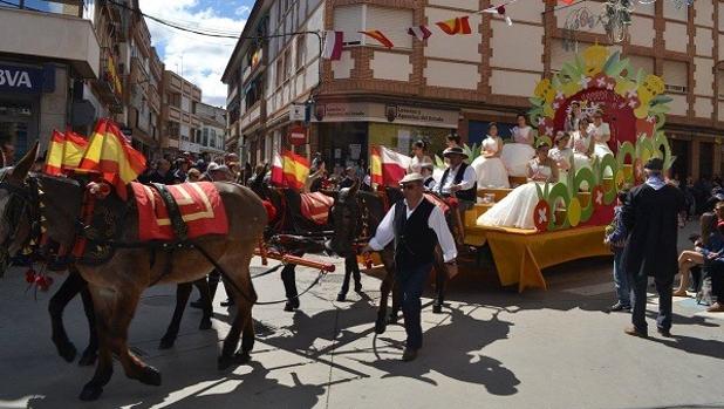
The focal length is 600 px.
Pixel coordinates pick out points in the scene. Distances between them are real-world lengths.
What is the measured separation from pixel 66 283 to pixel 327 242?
2868mm

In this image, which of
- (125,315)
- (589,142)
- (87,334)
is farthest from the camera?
(589,142)

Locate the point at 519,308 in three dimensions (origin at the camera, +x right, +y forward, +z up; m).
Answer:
(2.10, 7.95, -1.39)

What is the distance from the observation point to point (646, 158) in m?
11.6

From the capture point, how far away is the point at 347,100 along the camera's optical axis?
20.1 meters

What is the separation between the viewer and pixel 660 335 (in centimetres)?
659

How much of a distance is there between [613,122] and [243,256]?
9.62m

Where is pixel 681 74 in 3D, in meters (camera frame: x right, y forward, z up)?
(13.69, 25.62, 5.58)

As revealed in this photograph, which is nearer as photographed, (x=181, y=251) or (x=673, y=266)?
(x=181, y=251)

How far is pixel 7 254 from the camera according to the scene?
414cm

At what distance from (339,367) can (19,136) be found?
13772mm

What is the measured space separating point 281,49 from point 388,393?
2573 centimetres

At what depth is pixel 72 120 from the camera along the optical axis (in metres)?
16.4

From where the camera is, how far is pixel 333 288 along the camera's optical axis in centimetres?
944

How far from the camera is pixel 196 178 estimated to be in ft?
28.3

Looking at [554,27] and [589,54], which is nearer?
[589,54]

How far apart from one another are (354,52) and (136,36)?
27.5 metres

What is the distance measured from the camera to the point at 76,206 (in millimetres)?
4453

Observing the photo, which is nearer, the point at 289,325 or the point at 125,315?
the point at 125,315

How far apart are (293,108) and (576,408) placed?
55.1 feet

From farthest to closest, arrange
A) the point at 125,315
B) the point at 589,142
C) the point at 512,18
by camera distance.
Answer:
the point at 512,18 > the point at 589,142 > the point at 125,315

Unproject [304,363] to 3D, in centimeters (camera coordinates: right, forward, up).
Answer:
(-54, 556, -148)

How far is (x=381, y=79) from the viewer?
2016 centimetres
